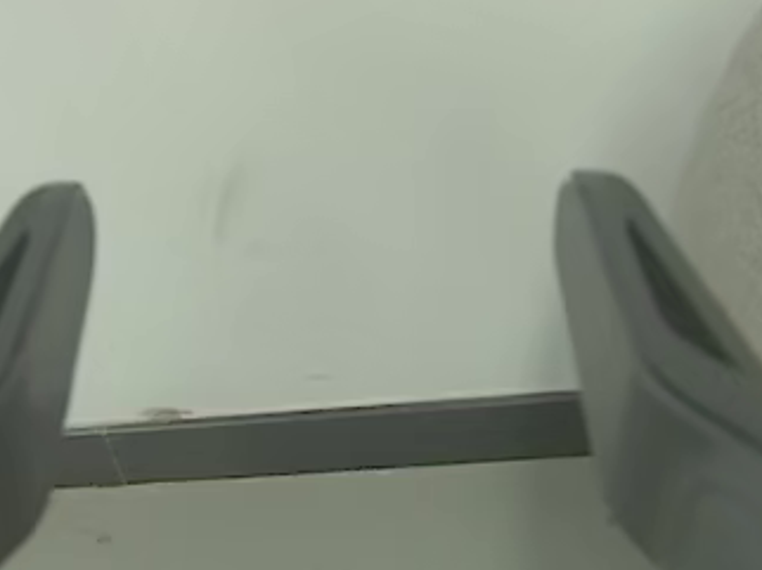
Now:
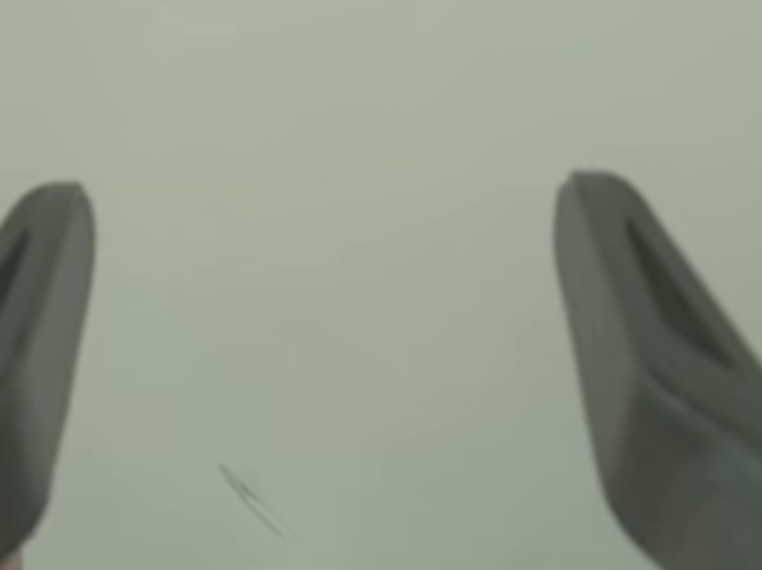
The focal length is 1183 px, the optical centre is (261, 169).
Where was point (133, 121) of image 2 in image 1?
out of view
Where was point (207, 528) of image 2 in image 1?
out of view
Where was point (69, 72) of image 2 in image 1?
out of view
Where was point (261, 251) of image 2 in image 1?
out of view
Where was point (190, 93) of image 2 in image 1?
out of view
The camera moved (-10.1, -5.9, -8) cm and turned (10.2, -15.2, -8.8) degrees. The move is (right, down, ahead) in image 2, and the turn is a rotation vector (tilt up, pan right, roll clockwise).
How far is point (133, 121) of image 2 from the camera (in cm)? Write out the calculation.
Match in image 1: out of view, so can't triangulate
Estimated depth ~ 59.1 cm
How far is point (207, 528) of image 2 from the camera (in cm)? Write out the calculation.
Match in image 1: out of view, so can't triangulate
Estimated depth ~ 70.9 cm
